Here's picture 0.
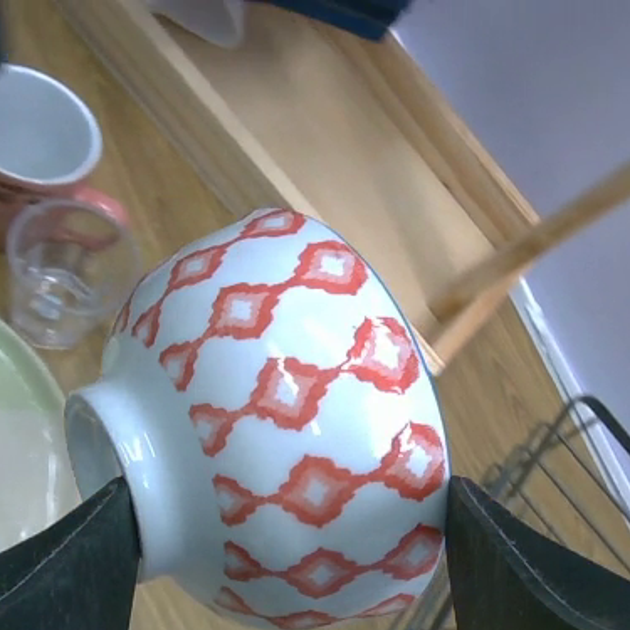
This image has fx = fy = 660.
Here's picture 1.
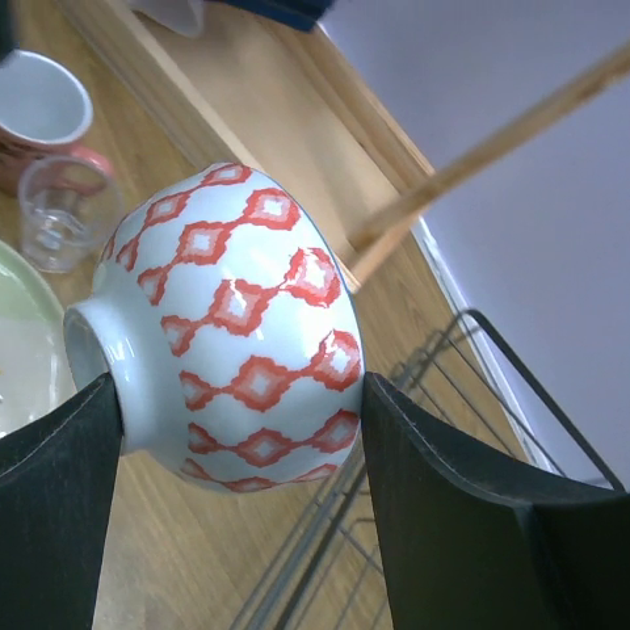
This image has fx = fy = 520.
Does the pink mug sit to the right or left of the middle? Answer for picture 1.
Left
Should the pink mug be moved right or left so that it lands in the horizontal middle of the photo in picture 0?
Right
